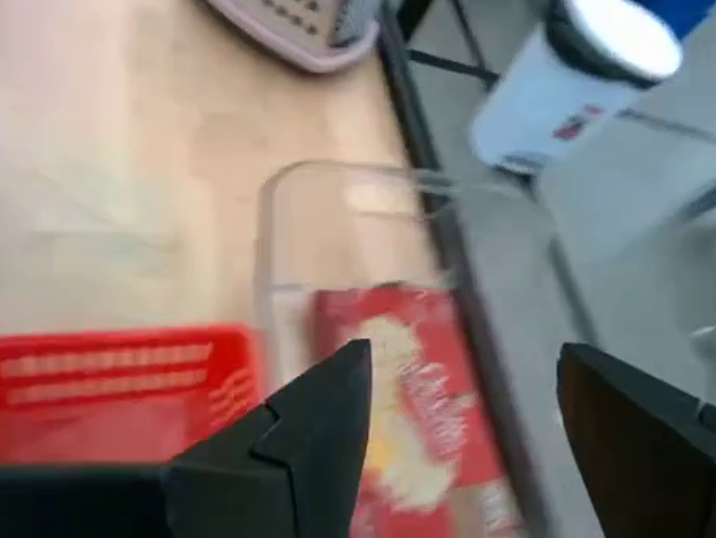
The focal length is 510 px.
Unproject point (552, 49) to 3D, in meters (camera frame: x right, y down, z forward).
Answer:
(0.565, -0.636, 1.430)

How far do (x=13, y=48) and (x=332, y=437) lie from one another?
1.230 ft

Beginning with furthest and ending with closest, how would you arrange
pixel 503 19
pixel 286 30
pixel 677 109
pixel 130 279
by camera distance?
1. pixel 677 109
2. pixel 503 19
3. pixel 286 30
4. pixel 130 279

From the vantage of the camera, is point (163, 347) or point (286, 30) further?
point (286, 30)

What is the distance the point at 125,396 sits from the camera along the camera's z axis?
26.0cm

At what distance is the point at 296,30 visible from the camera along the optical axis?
40.2cm

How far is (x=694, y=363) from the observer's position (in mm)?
1786

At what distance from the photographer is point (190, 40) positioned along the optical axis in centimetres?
40.2

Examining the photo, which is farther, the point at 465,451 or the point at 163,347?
the point at 465,451

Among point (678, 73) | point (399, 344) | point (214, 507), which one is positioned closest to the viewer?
point (214, 507)

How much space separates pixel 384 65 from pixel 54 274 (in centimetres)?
32.8

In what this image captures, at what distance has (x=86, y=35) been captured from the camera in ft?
1.20

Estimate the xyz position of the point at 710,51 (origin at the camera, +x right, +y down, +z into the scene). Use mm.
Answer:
(2565, -1587, 3449)

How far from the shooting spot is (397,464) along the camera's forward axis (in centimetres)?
28.5

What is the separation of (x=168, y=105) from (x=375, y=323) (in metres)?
0.21

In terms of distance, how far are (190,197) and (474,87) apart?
6.227 feet

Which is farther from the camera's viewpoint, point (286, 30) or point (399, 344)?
point (286, 30)

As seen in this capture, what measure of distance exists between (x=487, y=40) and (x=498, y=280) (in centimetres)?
215.7

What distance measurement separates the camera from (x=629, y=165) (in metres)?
2.30

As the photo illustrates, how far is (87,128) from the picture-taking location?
333 millimetres

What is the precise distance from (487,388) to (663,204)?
92.66 inches

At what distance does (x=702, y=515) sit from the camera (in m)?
0.06

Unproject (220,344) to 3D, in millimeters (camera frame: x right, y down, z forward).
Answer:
(-64, 35, 248)
